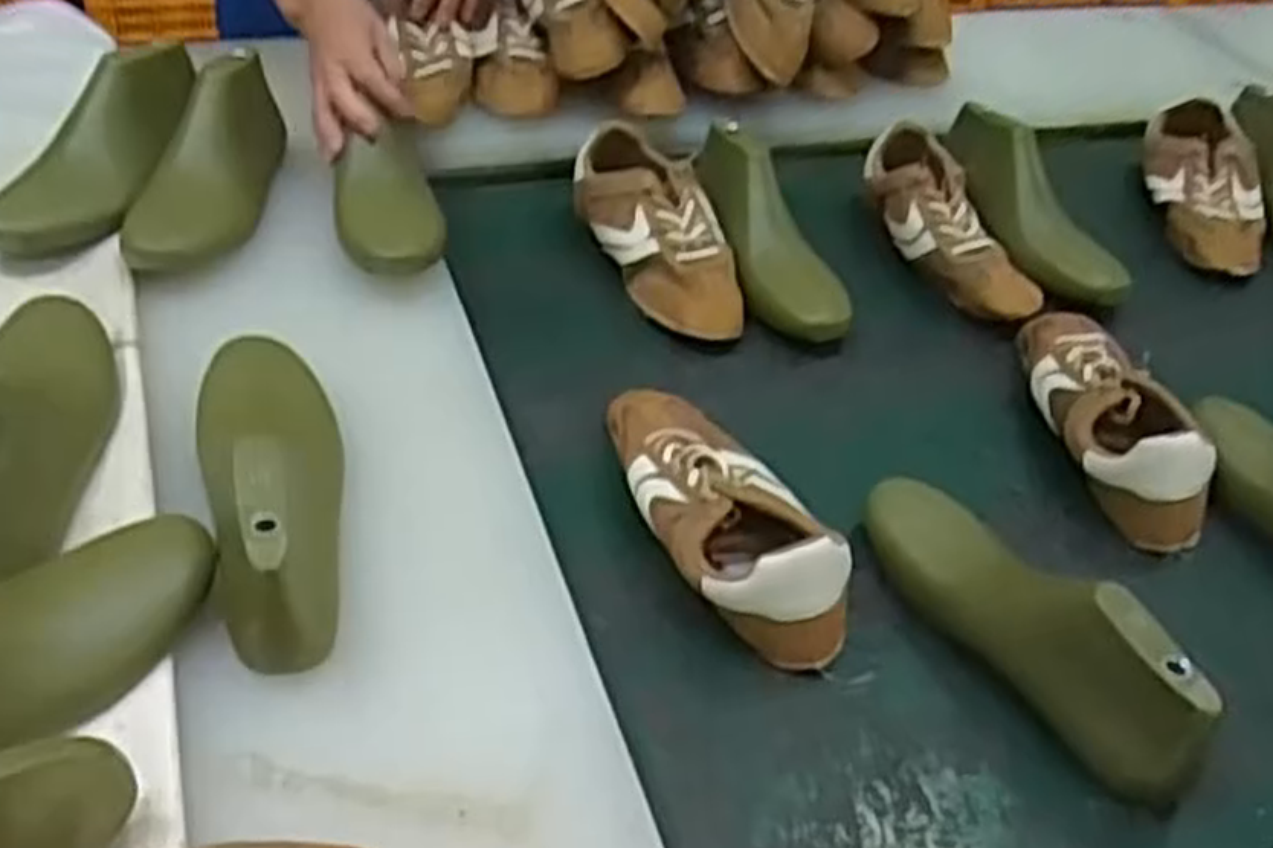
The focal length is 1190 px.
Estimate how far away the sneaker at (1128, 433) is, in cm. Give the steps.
Edge pixels: (1040, 315), (1194, 546)
True size across the view ≈ 21.2 cm
Apparent size = √((1194 - 1040)² + (546 - 315)²) = 278 px
Distance = focal length · true size / apparent size = 1190 · 21.2 / 278 = 90.7 cm
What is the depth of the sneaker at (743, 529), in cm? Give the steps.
Edge pixels: (606, 407), (844, 645)
True size across the view ≈ 22.6 cm
Apparent size = √((844 - 606)² + (645 - 407)²) = 337 px
Distance = focal length · true size / apparent size = 1190 · 22.6 / 337 = 79.8 cm
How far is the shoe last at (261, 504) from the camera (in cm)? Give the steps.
Edge pixels: (268, 337), (268, 674)
True size across the view ≈ 20.1 cm
Apparent size = 674 - 337 = 337 px
Distance = focal length · true size / apparent size = 1190 · 20.1 / 337 = 71.0 cm
